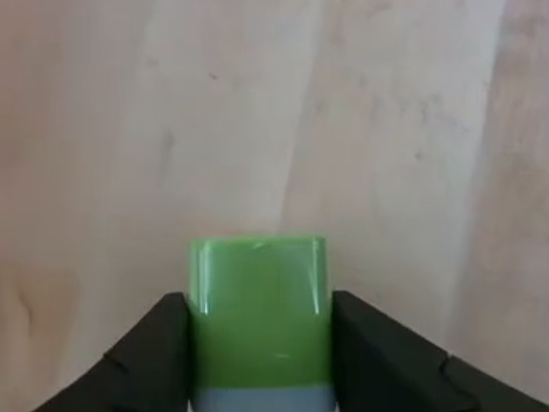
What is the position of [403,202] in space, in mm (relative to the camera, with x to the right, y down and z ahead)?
(30, -1, 125)

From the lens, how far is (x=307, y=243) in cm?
9.2

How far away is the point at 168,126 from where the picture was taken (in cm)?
11.8

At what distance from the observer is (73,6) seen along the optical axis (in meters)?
0.117

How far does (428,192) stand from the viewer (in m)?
0.127

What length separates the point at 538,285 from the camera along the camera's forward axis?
0.129 m

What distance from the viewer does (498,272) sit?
0.418 feet

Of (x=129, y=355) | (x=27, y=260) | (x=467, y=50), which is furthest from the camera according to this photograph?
(x=467, y=50)

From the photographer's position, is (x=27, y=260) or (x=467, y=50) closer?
(x=27, y=260)

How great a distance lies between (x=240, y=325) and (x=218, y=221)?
1.40 inches

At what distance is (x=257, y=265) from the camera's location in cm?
8.9

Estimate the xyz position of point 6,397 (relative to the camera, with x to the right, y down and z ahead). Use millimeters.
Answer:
(-61, 44, 106)

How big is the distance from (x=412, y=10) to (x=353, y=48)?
0.72 inches

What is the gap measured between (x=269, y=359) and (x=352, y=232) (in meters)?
0.045

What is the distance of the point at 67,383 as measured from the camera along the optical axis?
0.357 ft

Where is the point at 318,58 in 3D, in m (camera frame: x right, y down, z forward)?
(0.010, -0.036, 0.126)

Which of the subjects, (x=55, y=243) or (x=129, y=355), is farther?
(x=55, y=243)

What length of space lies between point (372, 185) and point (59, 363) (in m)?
0.084

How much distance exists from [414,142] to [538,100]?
0.034 meters

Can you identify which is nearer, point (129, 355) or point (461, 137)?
point (129, 355)

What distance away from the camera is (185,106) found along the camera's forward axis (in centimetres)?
11.9

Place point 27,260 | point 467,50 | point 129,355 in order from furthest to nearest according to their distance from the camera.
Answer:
point 467,50 → point 27,260 → point 129,355

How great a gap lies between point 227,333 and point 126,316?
3.6 cm
